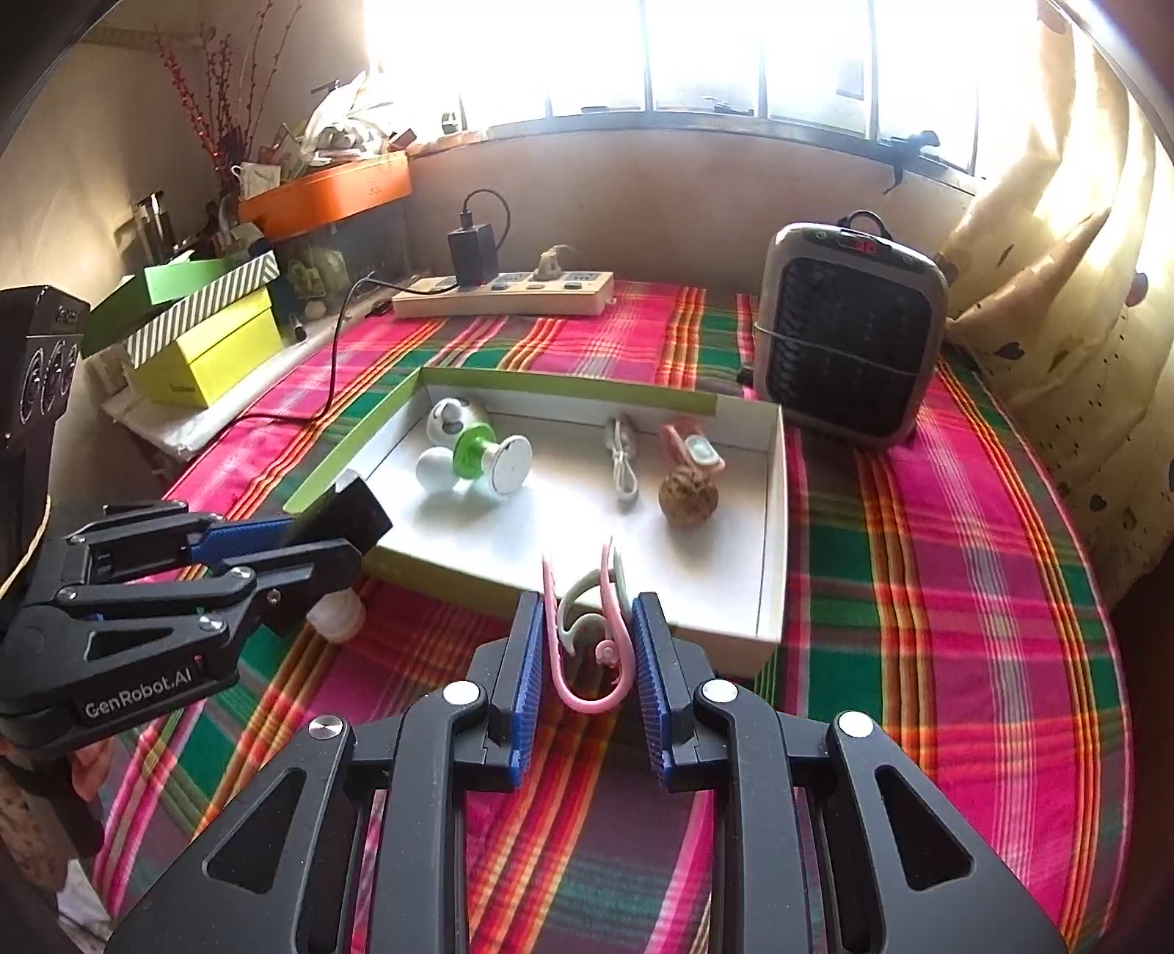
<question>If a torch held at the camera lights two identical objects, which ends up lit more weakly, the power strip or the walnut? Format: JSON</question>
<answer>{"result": "the power strip"}</answer>
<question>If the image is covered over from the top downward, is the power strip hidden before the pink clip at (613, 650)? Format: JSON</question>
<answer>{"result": "yes"}</answer>
